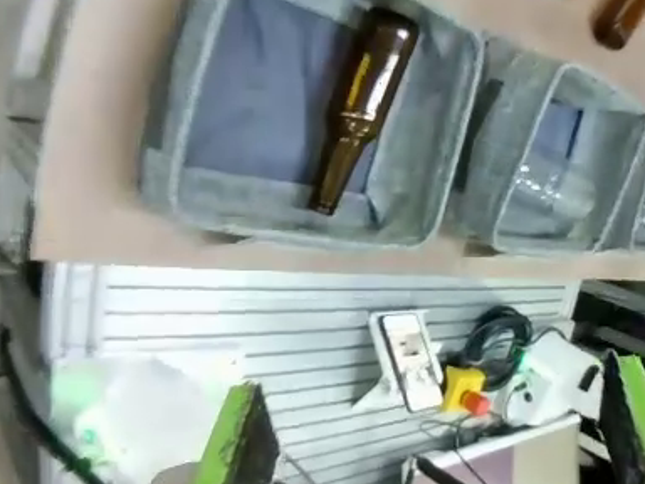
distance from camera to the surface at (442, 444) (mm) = 1091
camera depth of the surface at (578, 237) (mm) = 819
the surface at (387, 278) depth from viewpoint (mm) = 884
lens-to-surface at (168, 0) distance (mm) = 444
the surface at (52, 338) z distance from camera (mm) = 606
